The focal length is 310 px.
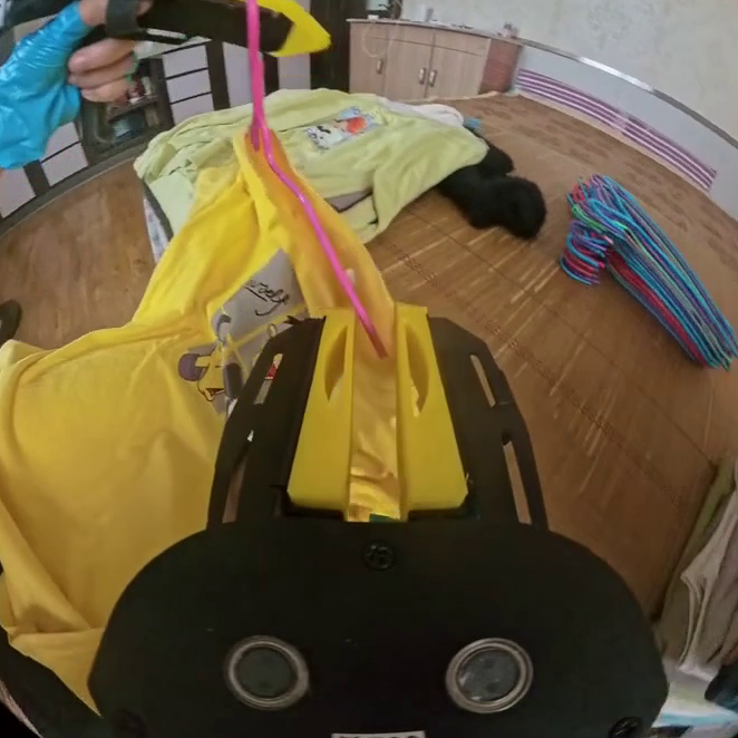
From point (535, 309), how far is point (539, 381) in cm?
11.6

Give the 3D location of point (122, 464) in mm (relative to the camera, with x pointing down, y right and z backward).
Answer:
(100, -232, -241)

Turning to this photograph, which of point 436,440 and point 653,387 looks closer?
point 436,440

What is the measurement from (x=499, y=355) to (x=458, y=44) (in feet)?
6.335

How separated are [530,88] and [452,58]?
1.782 feet

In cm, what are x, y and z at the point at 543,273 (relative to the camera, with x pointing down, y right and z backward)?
(-14.0, 27.3, -42.6)

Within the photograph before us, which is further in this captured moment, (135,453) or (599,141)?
(599,141)

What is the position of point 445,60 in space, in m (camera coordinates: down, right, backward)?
(-1.755, 0.441, -1.199)

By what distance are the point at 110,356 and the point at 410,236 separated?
1.428ft

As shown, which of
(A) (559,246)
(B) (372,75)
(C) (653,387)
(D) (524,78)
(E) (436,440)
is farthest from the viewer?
(B) (372,75)

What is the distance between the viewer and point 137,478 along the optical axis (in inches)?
9.52

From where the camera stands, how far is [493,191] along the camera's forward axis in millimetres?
442

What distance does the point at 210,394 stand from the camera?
11.62 inches

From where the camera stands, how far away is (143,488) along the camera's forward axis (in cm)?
23.9

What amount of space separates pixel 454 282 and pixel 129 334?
41.6 centimetres

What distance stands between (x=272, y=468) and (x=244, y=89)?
3377 mm

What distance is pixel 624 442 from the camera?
295mm

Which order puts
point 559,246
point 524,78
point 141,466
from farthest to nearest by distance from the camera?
point 524,78
point 559,246
point 141,466

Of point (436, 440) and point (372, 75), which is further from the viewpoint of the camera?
point (372, 75)

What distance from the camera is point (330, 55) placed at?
6.691 ft

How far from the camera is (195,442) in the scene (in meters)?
0.272

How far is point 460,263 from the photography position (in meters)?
0.421

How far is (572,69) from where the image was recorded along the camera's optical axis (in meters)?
1.004
